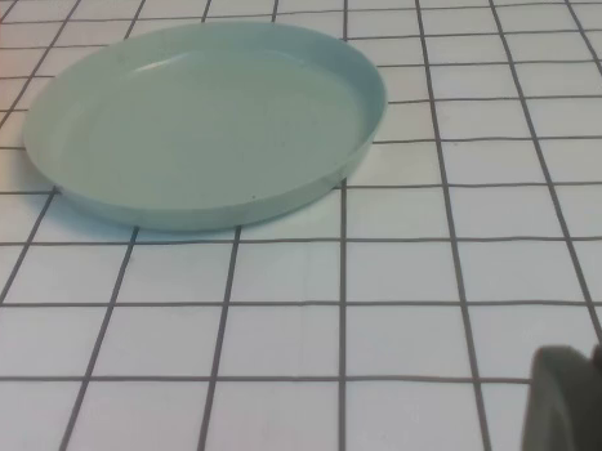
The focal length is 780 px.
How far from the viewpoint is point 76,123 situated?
1.404ft

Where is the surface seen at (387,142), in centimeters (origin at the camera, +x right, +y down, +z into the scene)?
(4.5, -4.3, 40.7)

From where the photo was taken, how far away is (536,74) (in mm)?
456

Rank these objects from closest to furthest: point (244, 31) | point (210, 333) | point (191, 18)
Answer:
point (210, 333)
point (244, 31)
point (191, 18)

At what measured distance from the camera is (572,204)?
1.180 feet

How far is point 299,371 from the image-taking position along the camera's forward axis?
0.288m

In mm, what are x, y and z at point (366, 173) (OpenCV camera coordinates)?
(32, -26, 387)

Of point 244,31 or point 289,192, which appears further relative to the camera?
point 244,31

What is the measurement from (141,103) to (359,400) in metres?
0.239

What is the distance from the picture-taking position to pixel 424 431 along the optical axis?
26.5 cm

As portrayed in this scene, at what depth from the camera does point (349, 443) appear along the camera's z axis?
262 millimetres

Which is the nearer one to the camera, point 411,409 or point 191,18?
point 411,409

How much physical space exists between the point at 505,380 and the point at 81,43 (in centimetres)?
36.2

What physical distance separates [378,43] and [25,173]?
22.8cm

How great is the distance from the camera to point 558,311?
12.10 inches

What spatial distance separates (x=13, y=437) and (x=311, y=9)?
363 millimetres

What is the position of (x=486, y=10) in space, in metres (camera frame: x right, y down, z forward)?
(0.122, -0.140, 0.524)

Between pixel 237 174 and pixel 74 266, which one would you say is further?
pixel 237 174

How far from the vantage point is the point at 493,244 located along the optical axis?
340 millimetres

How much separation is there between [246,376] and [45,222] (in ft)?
0.459

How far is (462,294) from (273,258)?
0.268ft

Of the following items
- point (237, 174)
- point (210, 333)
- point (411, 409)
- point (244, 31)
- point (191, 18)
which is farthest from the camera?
point (191, 18)

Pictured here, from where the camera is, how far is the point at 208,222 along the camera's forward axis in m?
0.347
